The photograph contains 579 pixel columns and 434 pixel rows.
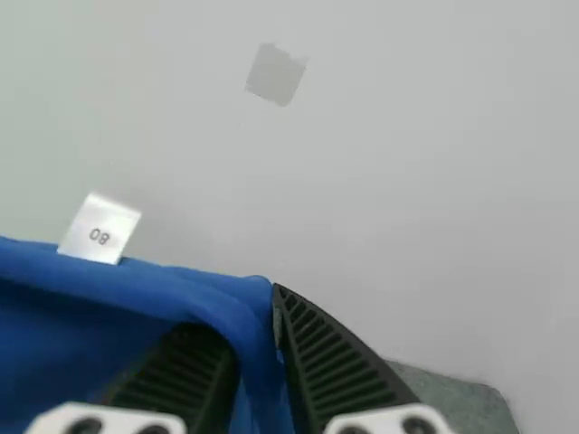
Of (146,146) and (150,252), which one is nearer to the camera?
(146,146)

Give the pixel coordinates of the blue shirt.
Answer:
(109,306)

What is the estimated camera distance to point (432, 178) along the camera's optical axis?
53.0 cm

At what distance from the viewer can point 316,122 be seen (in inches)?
19.56

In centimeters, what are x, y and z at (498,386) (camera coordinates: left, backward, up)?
(-34.7, -71.2, -29.4)

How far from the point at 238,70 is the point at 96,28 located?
0.159 m

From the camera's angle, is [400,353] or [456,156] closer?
[456,156]

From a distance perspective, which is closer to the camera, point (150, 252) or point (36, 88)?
point (36, 88)

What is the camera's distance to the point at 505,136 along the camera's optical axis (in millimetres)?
503

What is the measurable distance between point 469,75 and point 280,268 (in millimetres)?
350

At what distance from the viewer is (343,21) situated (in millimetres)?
445

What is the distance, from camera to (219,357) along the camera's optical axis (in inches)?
3.86

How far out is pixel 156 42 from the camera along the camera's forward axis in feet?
1.497

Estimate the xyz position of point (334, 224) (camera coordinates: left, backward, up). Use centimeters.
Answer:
(-5.0, -56.3, -1.0)

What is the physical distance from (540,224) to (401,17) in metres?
0.336

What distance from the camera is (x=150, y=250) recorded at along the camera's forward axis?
587 millimetres

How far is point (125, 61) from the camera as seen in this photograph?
46.5 centimetres

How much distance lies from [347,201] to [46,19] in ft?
1.332
